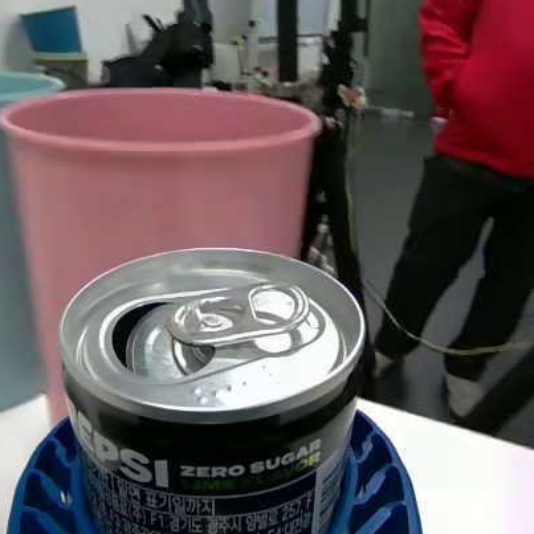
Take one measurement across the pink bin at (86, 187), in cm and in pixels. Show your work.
Physical size ≈ 14.0 cm
Opposite edges: (27, 262), (302, 213)
Size in the image = √((302 - 27)² + (262 - 213)²) = 279 px
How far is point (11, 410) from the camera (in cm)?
37.7
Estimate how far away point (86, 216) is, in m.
0.218
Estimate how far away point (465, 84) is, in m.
1.262
